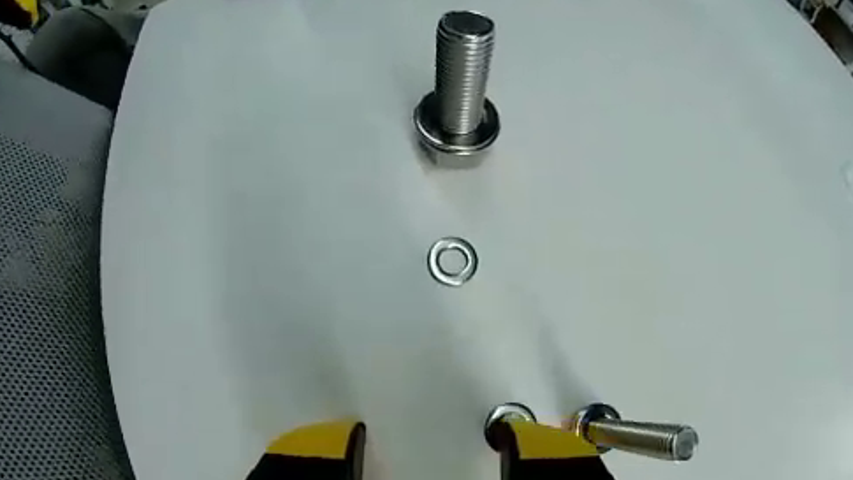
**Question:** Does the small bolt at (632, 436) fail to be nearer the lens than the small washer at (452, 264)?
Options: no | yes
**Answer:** no

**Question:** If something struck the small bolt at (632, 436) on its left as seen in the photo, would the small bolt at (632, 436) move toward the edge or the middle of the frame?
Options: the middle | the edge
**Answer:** the edge

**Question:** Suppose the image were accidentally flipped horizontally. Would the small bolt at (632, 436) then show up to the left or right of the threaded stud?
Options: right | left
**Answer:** left

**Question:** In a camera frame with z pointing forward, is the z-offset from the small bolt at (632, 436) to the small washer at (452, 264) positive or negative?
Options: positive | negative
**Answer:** positive

